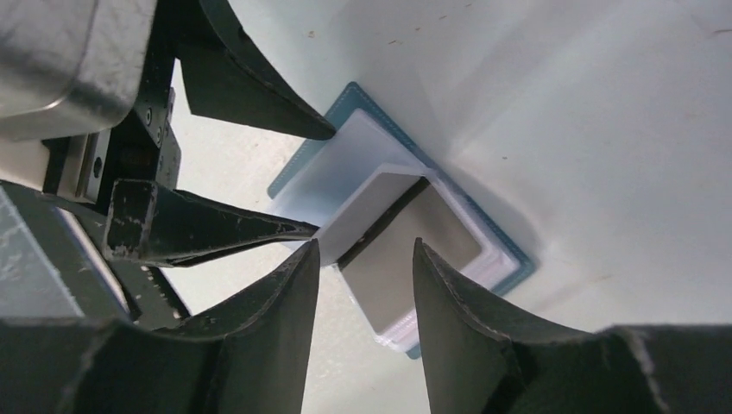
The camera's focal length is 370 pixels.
1. quick check: the point at 449,189 or the point at 187,75 closer to cam?
the point at 187,75
2. What's the depth of the point at 699,30 in this frame, in inches?
6.7 in
3. Which one is more in the foreground, the point at 423,336 or the point at 73,197?
the point at 73,197
4. Please compute the straight-line distance between the point at 187,75 and the point at 449,189. In inches, please.
5.7 in
